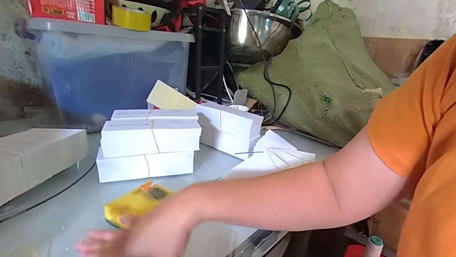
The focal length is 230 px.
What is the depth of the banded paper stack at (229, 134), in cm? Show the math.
Endpoints: (195, 110), (260, 130)
True span ≈ 20.2 cm
Apparent span = sqrt((260 - 195)^2 + (130 - 110)^2) = 68 px
Depth = focal length * true span / apparent span = 230 * 20.2 / 68 = 68.3 cm
